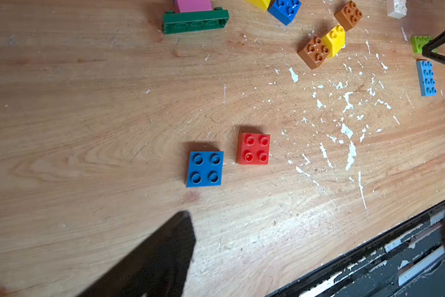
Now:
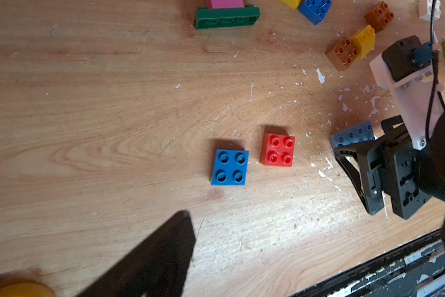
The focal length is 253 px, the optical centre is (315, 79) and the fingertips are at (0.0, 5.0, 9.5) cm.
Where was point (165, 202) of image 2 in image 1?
[139, 208]
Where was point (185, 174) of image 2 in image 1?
[159, 179]
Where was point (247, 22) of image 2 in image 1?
[217, 24]
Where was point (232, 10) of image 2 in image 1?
[200, 13]
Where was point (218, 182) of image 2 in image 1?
[193, 183]
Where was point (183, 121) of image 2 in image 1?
[155, 126]
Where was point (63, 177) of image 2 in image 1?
[27, 190]
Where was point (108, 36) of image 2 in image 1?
[71, 45]
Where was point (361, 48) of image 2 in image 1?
[332, 46]
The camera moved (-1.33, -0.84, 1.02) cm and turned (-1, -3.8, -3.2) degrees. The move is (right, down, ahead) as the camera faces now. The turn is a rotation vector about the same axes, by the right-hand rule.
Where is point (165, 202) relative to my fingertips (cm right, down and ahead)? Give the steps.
Same point in image 1: (139, 208)
Lens distortion: small
Corrected for the turn = (139, 208) rotated by (1, 3.8, 3.2) degrees = (158, 188)
Parallax in y = 188 - 202 = -14 px
Pixels from centre = 188 - 79 = 109 px
Depth = (focal length * move down - pixels from centre * move ahead) / parallax = (253 * (-0.84) - 109 * 1.02) / (-14) = (-212.52 - 111.18) / (-14) = -323.7 / (-14) = 23.1 cm
Right of the camera ≈ -13.8 cm
Down from the camera ≈ 10.6 cm
From the fingertips = (right, down, depth) - fingertips = (-13.8, 10.6, 23.1) - (0.0, 5.0, 9.5) = (-13.8, 5.6, 13.6) cm
Between the fingers? no
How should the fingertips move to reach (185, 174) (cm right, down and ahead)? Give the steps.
Same point in image 1: (159, 179)
Lens distortion: small
Corrected for the turn = (159, 179) rotated by (1, 3.8, 3.2) degrees = (177, 162)
Parallax in y = 162 - 174 = -12 px
Pixels from centre = 162 - 79 = 83 px
Depth = (focal length * move down - pixels from centre * move ahead) / parallax = (253 * (-0.84) - 83 * 1.02) / (-12) = (-212.52 - 84.66) / (-12) = -297.18 / (-12) = 24.8 cm
Right of the camera ≈ -12.7 cm
Down from the camera ≈ 8.7 cm
From the fingertips = (right, down, depth) - fingertips = (-12.7, 8.7, 24.8) - (0.0, 5.0, 9.5) = (-12.7, 3.7, 15.3) cm
Between the fingers? no
